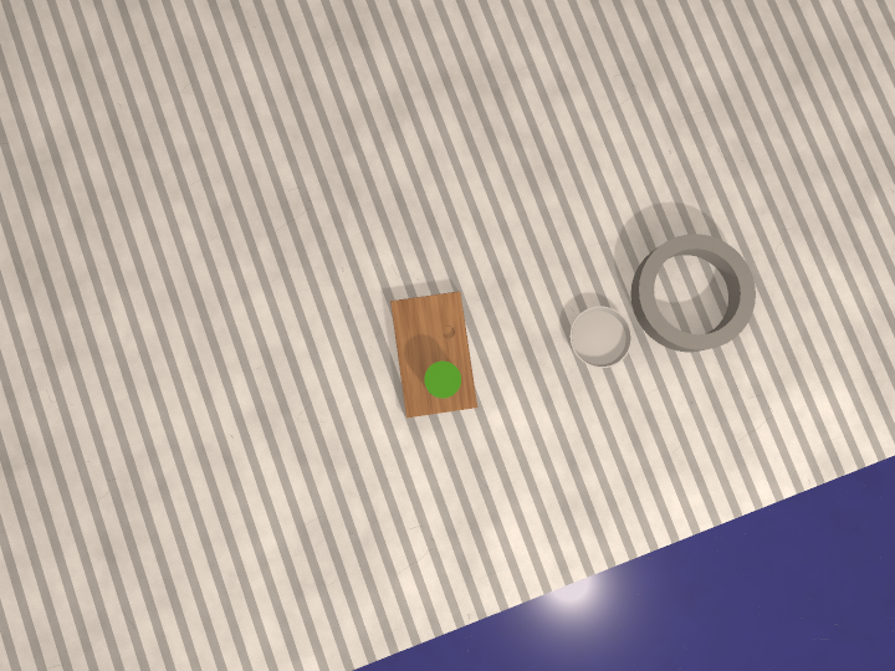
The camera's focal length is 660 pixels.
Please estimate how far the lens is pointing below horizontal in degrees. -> 84
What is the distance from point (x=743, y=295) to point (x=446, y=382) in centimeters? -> 27.0
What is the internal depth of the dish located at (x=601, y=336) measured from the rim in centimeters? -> 0.8
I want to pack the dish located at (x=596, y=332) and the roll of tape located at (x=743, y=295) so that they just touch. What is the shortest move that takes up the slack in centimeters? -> 1.2
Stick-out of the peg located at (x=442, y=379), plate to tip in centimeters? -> 1.9
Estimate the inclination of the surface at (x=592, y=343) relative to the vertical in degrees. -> 90
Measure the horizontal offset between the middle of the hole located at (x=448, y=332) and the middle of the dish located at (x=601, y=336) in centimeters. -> 13.5
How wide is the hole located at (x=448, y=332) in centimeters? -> 1.1
